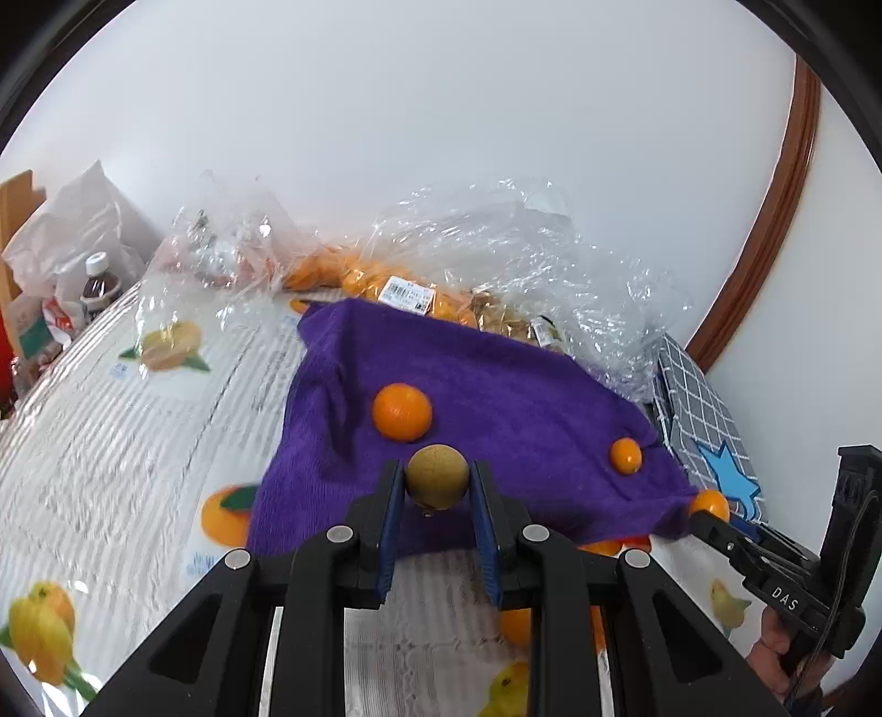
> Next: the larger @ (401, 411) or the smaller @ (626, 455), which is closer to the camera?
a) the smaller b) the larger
b
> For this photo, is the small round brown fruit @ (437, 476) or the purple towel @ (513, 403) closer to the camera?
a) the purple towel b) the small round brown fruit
b
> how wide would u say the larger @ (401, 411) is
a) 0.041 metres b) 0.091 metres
a
